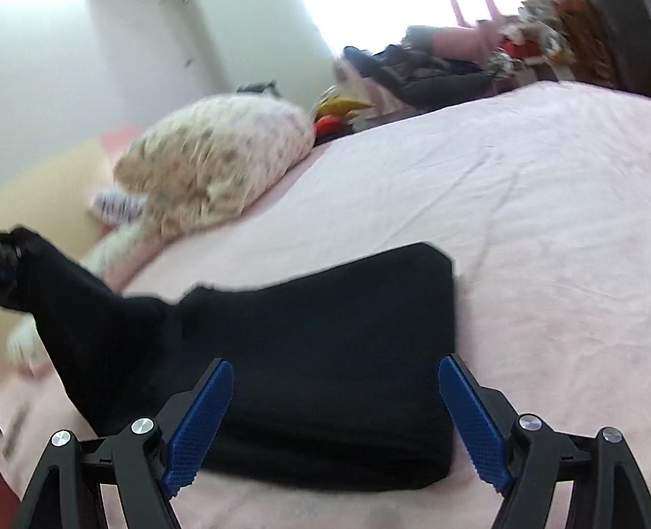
viewer distance to pixel (326,180) (centimetres) = 65.9
pixel (504,185) distance from lens (centimetres) = 32.3
pixel (225,165) observed depth (centimetres) = 72.6
pixel (552,383) distance from viewpoint (centimetres) = 12.9
